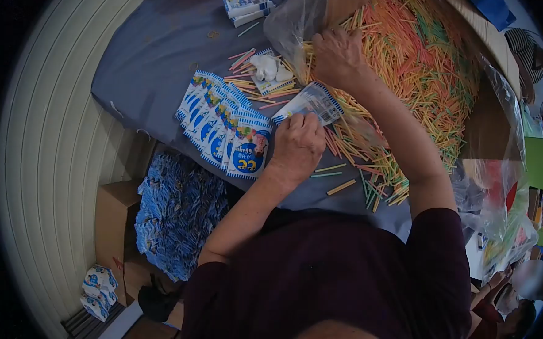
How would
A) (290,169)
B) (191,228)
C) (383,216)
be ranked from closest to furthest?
(290,169), (383,216), (191,228)

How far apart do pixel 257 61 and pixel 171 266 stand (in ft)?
2.31

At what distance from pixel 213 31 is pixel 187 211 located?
0.53m

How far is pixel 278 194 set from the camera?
0.962ft

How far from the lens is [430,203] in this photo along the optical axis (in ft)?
0.64

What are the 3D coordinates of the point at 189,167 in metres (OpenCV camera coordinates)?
(-0.255, -0.007, 0.547)

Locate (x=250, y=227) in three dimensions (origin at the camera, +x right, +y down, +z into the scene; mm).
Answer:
(-35, 96, 301)

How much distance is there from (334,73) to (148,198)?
641 millimetres

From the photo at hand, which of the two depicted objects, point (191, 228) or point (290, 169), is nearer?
point (290, 169)

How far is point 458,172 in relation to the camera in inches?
13.14

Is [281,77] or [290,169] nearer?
[290,169]

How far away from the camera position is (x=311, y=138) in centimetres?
26.5

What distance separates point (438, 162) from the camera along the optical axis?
207 millimetres

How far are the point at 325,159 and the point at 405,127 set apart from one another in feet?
0.54

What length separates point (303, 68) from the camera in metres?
0.32

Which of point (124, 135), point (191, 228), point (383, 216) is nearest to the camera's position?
point (383, 216)

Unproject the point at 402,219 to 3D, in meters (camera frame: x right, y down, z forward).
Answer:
(0.294, 0.114, 0.344)

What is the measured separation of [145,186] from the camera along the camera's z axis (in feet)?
1.77

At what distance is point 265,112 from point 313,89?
3.97 inches

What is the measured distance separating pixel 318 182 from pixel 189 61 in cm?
38.9

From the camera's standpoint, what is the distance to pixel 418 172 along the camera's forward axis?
8.98 inches

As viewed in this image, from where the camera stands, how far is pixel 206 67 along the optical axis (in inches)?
13.88
